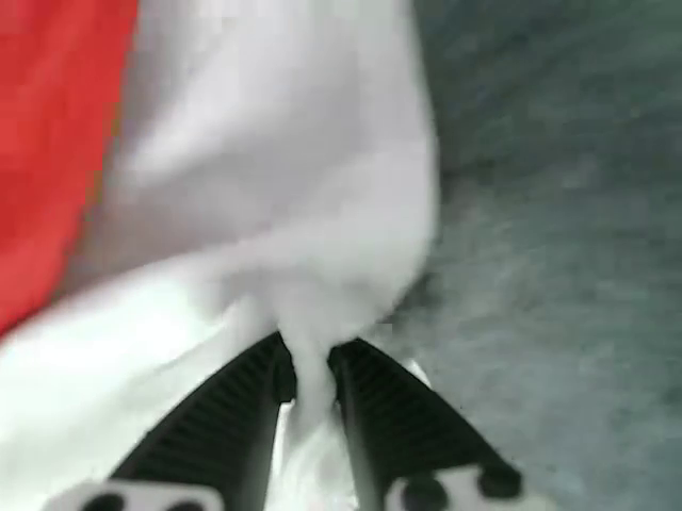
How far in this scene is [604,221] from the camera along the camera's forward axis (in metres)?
0.149

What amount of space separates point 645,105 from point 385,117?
0.240 feet

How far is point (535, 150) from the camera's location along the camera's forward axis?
142 mm

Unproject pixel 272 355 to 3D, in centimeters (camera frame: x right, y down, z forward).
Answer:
(-1.8, 2.6, 12.9)

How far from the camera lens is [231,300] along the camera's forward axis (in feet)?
0.509

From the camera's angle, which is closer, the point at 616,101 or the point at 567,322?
the point at 616,101

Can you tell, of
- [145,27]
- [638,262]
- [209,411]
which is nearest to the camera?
[209,411]

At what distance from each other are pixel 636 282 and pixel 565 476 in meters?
0.080

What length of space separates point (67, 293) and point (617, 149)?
0.580 ft

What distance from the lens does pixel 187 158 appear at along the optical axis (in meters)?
0.145

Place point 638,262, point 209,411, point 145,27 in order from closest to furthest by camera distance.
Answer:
point 209,411 → point 145,27 → point 638,262

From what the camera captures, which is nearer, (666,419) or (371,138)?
(371,138)

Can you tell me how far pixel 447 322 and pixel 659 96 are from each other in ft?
0.297

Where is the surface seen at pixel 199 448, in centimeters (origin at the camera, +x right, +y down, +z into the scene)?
(-2.7, 3.7, 9.4)

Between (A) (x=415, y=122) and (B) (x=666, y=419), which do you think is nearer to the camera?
(A) (x=415, y=122)

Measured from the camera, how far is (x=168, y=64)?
0.134m

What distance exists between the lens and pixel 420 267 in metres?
0.157

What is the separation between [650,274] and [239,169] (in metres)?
0.134

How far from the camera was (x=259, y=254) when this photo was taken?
15.3cm

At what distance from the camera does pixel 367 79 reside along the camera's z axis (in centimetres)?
13.8

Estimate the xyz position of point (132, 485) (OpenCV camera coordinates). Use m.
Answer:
(-0.035, 0.038, 0.081)

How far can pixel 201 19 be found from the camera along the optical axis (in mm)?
129
